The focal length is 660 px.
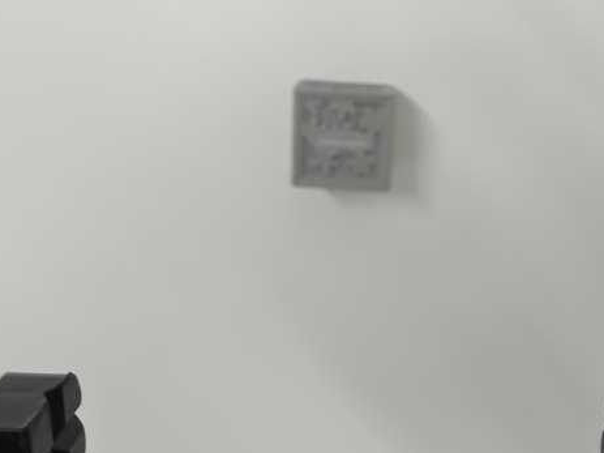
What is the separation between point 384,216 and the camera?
413 mm

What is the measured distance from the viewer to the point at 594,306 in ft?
1.376

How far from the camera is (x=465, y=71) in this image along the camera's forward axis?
0.385 meters

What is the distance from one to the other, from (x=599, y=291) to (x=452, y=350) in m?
0.103

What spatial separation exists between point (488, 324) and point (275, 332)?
0.141 meters

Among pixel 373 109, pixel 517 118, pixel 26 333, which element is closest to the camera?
pixel 373 109

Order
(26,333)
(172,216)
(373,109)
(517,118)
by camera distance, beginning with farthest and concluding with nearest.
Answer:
(26,333)
(172,216)
(517,118)
(373,109)

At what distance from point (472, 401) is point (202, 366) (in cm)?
18.4

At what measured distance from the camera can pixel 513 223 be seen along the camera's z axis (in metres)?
0.408

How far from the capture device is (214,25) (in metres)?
0.389

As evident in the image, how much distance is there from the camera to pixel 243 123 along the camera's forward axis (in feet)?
1.324

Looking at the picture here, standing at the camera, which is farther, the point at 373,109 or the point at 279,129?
the point at 279,129

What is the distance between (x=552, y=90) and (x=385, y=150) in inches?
4.56

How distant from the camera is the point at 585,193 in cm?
39.9

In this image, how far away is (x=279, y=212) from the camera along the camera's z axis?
1.369 feet

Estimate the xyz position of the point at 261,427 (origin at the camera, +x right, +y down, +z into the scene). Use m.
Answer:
(-0.027, 0.138, 0.460)

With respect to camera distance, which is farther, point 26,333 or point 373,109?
point 26,333

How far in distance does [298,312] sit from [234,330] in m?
0.044

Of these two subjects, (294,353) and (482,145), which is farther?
(294,353)

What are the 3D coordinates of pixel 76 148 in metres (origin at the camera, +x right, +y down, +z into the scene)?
(-0.136, -0.048, 0.415)

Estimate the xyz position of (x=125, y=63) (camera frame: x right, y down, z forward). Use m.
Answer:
(-0.103, -0.096, 0.399)

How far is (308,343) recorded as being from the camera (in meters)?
0.441

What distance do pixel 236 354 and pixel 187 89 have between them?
0.175 meters
